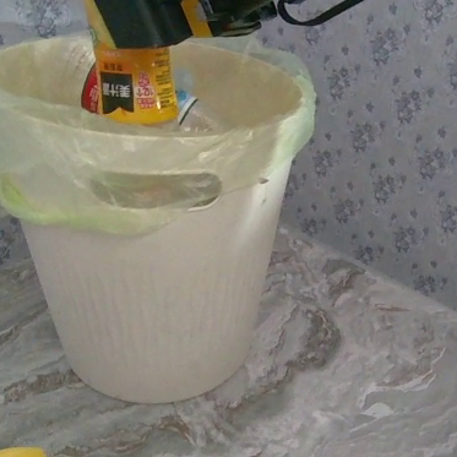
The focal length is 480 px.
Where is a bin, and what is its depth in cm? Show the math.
Position in the image: (156, 282)
Edge pixels: (31, 256), (315, 114)
Size in the image = sqrt((315 - 31)**2 + (256 - 114)**2) = 318 px
Real size ~ 26.9 cm
Distance = focal length * real size / size in the image = 480 * 26.9 / 318 = 40.6 cm
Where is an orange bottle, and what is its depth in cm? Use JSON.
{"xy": [132, 76], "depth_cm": 35.0}
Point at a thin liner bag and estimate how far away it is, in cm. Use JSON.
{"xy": [9, 184], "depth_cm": 32.6}
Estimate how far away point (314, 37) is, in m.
0.71
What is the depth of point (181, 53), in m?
0.50
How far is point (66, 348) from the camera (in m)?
0.50
